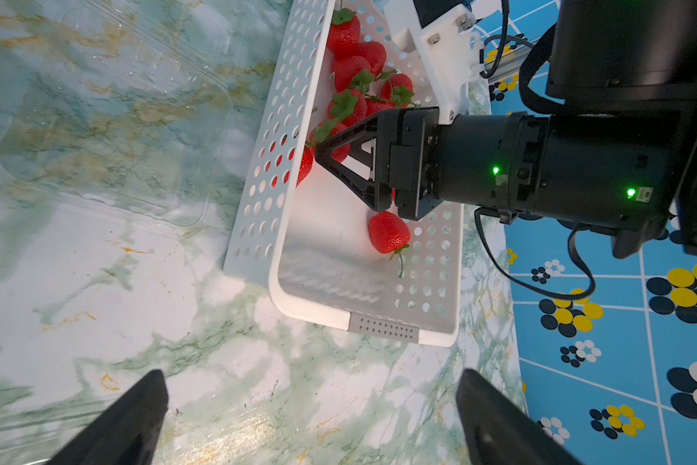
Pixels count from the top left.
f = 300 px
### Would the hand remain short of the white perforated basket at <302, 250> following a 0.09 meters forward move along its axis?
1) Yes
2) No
1

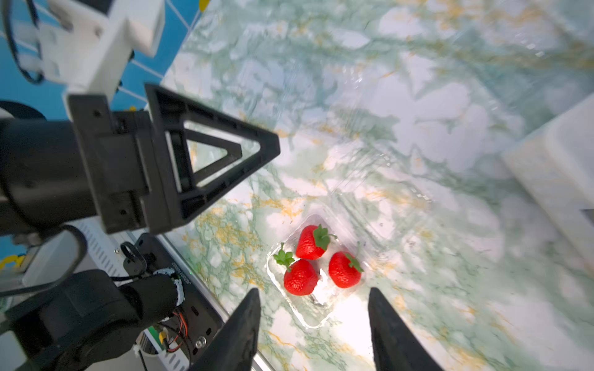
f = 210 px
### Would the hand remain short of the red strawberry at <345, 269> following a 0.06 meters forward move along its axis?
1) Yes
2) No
1

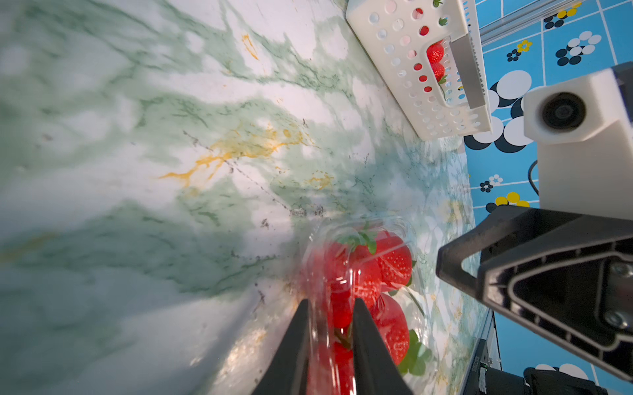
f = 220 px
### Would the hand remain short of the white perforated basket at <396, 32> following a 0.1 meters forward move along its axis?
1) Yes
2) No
1

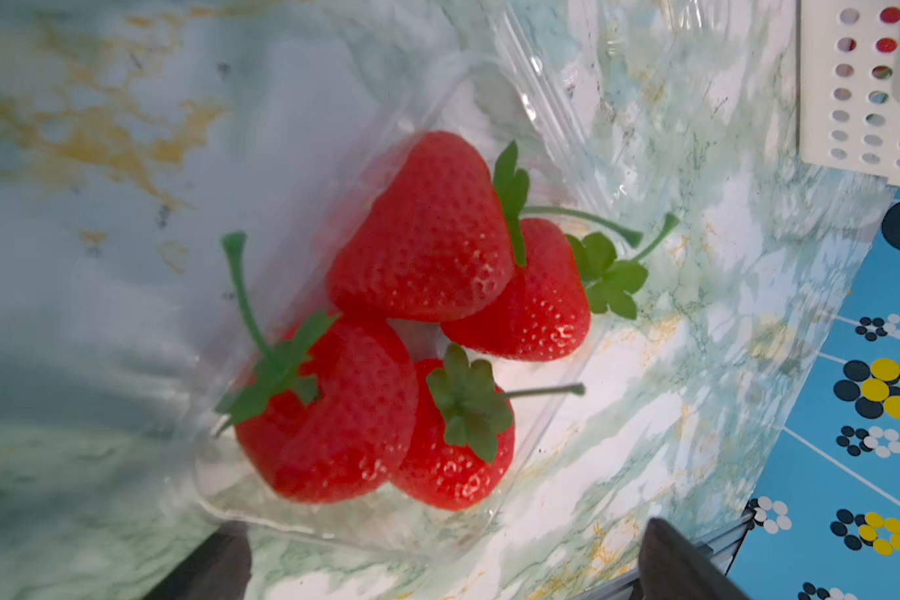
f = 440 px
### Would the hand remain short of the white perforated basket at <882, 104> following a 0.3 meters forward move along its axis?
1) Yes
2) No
2

